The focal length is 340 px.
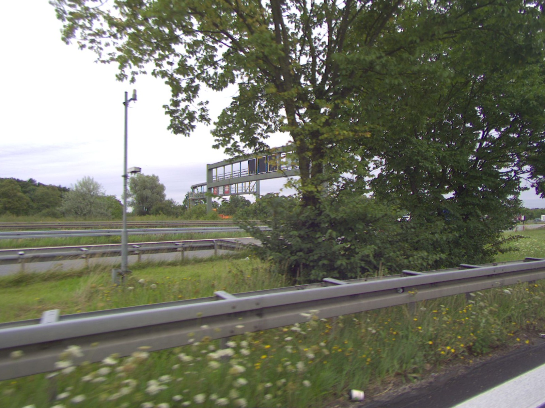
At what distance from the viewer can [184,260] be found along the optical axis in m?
10.1

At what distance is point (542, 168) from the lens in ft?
33.9

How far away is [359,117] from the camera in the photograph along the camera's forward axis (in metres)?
5.99

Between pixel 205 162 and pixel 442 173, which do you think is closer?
pixel 442 173

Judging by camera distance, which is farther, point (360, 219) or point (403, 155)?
point (403, 155)

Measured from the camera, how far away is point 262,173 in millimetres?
37965

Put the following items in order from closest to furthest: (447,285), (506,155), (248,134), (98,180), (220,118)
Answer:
(447,285), (220,118), (248,134), (506,155), (98,180)

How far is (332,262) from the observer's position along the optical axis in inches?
193

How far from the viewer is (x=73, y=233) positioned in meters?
16.9

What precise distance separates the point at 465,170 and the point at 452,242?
7.52 ft

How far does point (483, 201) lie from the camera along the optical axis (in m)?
10.3

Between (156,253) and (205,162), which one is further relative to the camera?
(205,162)

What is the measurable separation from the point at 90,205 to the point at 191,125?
31.5 metres

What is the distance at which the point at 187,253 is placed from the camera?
10.2 meters

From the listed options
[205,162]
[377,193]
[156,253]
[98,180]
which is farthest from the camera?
[205,162]

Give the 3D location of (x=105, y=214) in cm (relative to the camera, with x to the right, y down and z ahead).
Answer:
(-1748, 100, 3462)

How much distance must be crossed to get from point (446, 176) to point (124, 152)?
10.8 m

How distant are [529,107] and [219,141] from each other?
7.52 metres

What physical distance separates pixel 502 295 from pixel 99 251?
870cm

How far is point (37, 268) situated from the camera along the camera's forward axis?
7.72 metres

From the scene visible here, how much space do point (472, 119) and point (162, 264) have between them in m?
9.96

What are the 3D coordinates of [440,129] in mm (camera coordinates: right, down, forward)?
(5423, -2327, 11003)

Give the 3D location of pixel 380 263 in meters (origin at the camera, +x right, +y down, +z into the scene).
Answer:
(1.63, 0.87, 5.12)
